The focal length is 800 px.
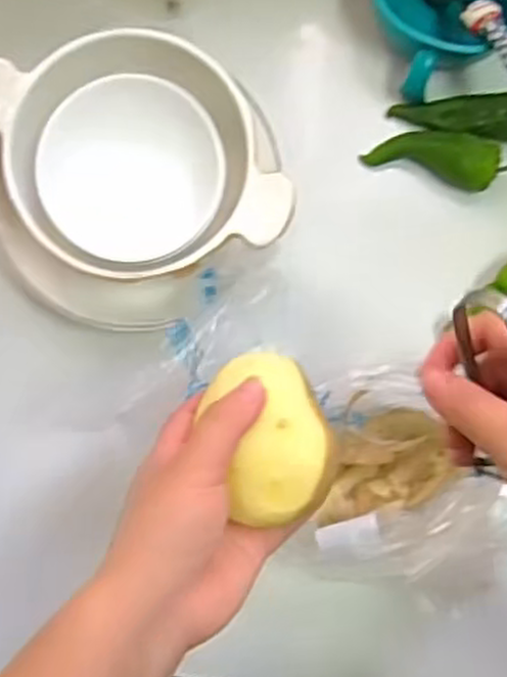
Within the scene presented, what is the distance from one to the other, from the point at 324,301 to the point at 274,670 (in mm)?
273

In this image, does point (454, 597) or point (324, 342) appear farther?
point (324, 342)

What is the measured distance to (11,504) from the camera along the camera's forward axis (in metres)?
0.597

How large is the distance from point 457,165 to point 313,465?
294 mm

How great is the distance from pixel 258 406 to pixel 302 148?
0.286m

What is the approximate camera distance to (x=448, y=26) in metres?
0.618

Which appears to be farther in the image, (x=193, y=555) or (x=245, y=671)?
(x=245, y=671)

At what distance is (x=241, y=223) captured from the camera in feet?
1.659

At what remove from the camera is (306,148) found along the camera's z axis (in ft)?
2.007

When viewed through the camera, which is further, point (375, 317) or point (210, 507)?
point (375, 317)

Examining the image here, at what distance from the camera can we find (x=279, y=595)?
58.3cm

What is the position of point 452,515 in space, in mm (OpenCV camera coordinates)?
(116, 104, 457)

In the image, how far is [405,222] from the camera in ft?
1.951

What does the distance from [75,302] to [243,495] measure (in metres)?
0.227

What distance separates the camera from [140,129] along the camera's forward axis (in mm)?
518

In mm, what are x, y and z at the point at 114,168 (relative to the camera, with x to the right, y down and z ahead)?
(-87, -106, 516)

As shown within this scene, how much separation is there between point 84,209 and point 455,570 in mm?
328

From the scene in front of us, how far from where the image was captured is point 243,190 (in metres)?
0.511

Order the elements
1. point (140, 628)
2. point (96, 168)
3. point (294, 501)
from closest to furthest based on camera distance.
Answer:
1. point (140, 628)
2. point (294, 501)
3. point (96, 168)

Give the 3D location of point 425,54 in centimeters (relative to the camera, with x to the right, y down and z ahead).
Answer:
(12.2, -19.9, 57.7)

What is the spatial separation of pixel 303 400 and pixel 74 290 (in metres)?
0.222

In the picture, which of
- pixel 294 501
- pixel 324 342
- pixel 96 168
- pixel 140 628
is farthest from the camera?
pixel 324 342

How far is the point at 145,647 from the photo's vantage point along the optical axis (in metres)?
0.345
